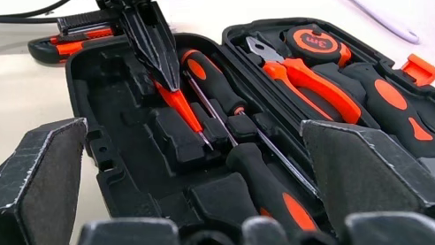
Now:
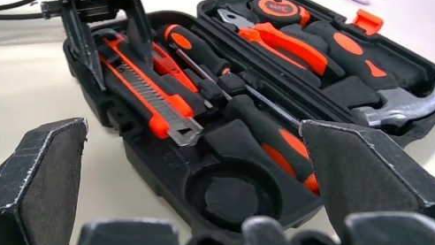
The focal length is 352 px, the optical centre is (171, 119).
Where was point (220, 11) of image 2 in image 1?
[249, 39]
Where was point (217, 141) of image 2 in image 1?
[205, 197]
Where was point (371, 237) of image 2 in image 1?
on the gripper
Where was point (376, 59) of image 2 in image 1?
[423, 117]
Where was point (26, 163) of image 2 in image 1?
on the gripper
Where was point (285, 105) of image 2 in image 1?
[300, 162]
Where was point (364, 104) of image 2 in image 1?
hidden
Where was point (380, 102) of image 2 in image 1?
hidden
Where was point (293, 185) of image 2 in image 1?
out of view
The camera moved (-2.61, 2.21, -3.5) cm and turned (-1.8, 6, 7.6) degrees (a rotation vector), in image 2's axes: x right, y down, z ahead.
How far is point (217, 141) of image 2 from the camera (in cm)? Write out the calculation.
Same point in image 1: (205, 197)
Lens distortion: small
Corrected for the turn = (205, 197) rotated by (1.8, -6, -7.6) degrees = (177, 182)
Parallax in y = 182 - 141 = 41 px
Pixels from centre = 182 - 119 = 63 px
Depth = (focal length · move down - pixels from centre · move ahead) / parallax = (352 · 2.21 - 63 · (-3.5)) / 41 = (777.92 - (-220.5)) / 41 = 998.42 / 41 = 24.4 cm
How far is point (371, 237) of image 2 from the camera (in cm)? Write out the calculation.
Same point in image 1: it moves with the camera, so can't triangulate
Estimated depth ≈ 5.0 cm
